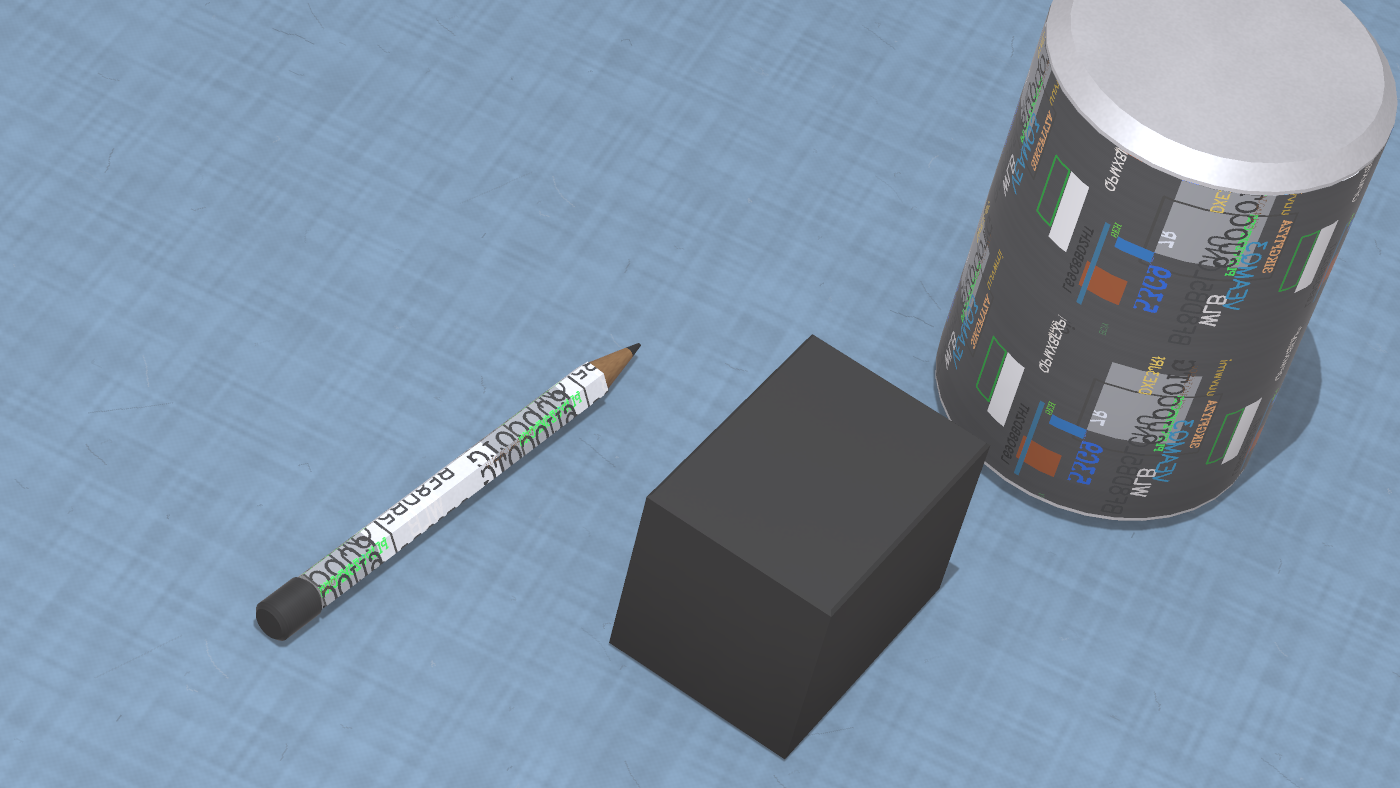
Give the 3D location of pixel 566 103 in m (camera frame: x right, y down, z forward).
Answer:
(-0.031, -0.068, 0.881)

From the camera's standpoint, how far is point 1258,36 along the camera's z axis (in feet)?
2.526

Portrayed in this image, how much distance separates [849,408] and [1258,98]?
10.3 cm

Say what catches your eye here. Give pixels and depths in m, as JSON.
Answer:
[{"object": "box", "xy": [796, 544], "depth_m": 0.738}]

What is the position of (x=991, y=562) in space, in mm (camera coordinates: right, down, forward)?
(63, 36, 809)

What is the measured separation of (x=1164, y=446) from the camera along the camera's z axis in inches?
31.52

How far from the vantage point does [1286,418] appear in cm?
85.4

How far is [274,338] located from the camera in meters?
0.815

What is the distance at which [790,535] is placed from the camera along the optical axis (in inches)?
29.10

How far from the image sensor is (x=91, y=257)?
2.695 ft

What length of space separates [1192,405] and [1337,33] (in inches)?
3.28

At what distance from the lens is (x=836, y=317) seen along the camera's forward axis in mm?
850

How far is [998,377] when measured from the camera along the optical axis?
2.644 ft

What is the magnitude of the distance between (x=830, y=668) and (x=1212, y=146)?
0.129 metres

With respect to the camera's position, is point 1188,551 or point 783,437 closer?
point 783,437

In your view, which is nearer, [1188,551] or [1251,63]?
[1251,63]

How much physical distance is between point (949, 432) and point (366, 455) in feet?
0.413
